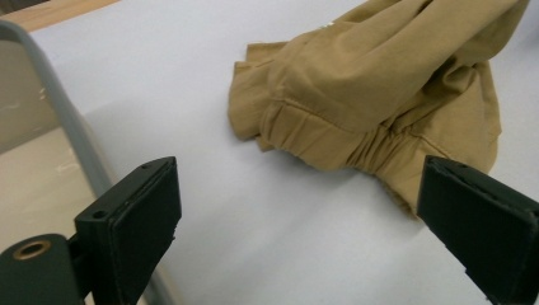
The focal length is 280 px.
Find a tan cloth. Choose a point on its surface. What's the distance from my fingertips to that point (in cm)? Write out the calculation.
Where the fingertips would meet: pixel (293, 171), depth ≈ 11.4 cm
Tan cloth: pixel (365, 97), depth ≈ 15.0 cm
Ahead = object depth - fingertip depth = 15.0 - 11.4 = 3.6 cm
Right of the fingertips ≈ 4.3 cm
Down from the fingertips ≈ -3.8 cm
Total distance = √(ahead² + right² + down²) = √(3.6² + 4.3² + (-3.8)²) = 6.8 cm
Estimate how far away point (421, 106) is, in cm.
18.1
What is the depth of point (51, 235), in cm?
6.3
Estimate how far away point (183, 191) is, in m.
0.203
